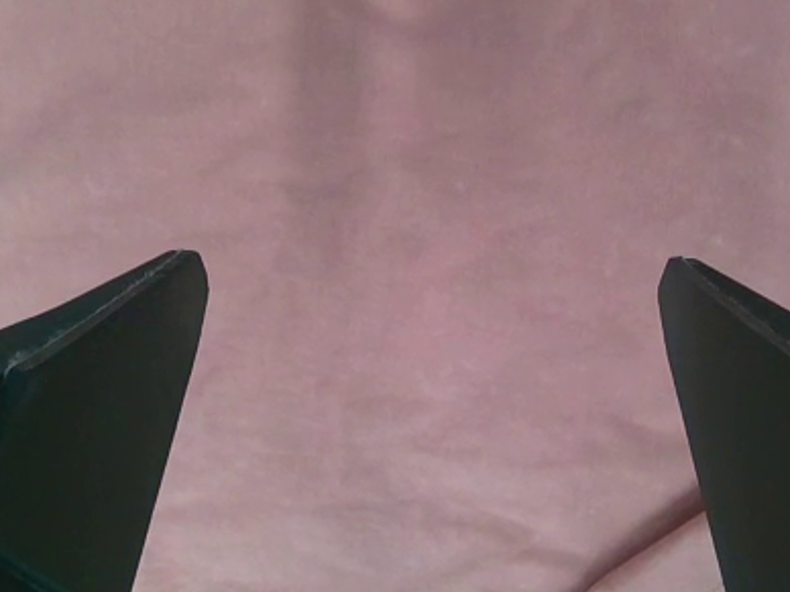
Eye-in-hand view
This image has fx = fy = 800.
The approach-axis offset between the TCP and the cloth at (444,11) is 4.8 inches.
